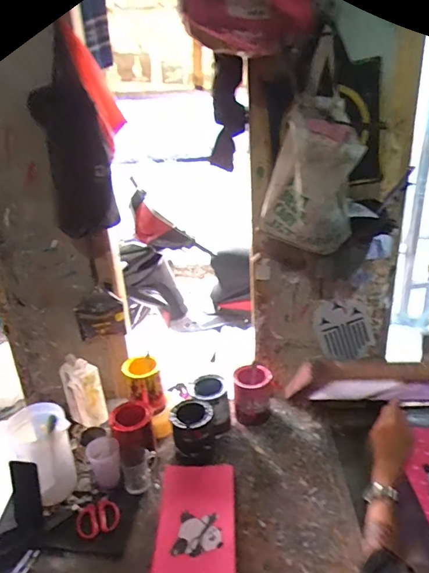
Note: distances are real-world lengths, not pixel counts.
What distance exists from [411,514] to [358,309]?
54.9 centimetres

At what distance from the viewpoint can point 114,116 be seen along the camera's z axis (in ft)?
3.40

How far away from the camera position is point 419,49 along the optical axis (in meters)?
1.06

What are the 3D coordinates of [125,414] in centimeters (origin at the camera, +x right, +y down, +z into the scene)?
(-23.4, 33.5, 116.6)

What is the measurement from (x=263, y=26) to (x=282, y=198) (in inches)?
13.55

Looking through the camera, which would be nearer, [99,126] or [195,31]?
[195,31]

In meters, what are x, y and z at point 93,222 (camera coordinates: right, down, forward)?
(-0.330, -0.174, 1.213)

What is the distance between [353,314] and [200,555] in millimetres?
769

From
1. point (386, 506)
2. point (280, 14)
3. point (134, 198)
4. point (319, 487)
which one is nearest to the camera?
point (280, 14)

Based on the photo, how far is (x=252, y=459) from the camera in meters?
1.18

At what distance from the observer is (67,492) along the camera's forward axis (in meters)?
1.07

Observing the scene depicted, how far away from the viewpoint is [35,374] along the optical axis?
141.2cm

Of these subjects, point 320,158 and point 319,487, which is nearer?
point 320,158

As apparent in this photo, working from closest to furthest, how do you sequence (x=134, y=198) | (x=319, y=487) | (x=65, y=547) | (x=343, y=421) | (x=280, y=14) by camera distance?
(x=280, y=14) < (x=65, y=547) < (x=319, y=487) < (x=343, y=421) < (x=134, y=198)

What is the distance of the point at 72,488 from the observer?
1.07 meters

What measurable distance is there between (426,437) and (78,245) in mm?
1055

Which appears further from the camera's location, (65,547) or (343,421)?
(343,421)

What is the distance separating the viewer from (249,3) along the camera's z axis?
0.74m

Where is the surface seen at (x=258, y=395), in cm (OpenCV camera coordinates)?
(12.7, 31.2, 127.0)

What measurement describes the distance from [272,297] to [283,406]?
0.34 m

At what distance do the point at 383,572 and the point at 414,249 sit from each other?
2.25 metres

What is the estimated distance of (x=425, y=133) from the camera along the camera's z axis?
231.7 cm

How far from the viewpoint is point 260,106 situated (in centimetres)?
105.3
